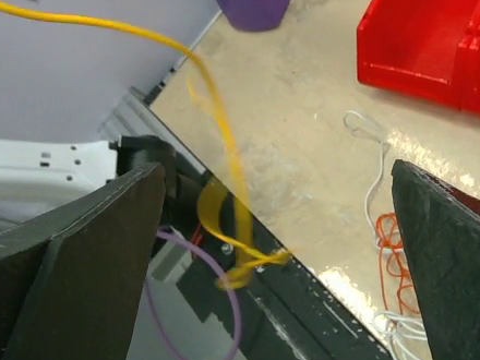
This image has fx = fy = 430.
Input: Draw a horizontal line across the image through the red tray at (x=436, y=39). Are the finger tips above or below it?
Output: Below
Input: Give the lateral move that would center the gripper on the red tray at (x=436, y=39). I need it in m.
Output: Right: 0.184 meters
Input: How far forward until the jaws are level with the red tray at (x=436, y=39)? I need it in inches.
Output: About 12.1 inches
